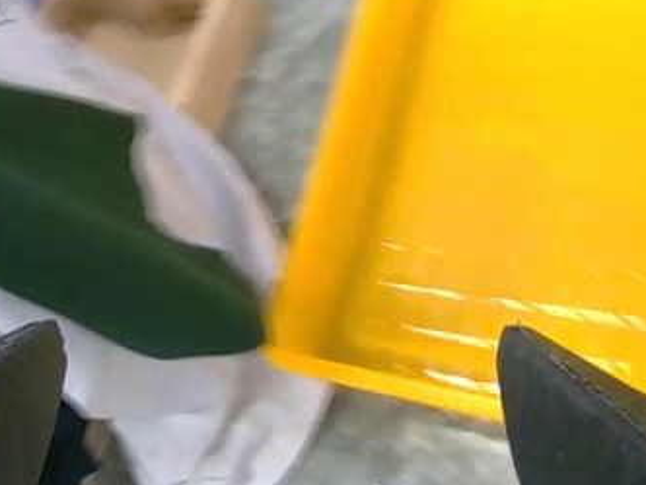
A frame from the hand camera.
What's the depth to point <312, 458>?
Answer:
505 mm
What's the depth to point <545, 57>?
Answer:
528 mm
What's the depth to point <368, 14>?
Answer:
535 mm
What's the depth to point <310, 318>?
Answer:
501 mm
What's the depth to point <94, 246>?
Answer:
335 mm
What's the depth to point <380, 285>?
Answer:
524 mm
Length of the straight line joining point <368, 14> and point <380, 285>?
Answer:
188 mm
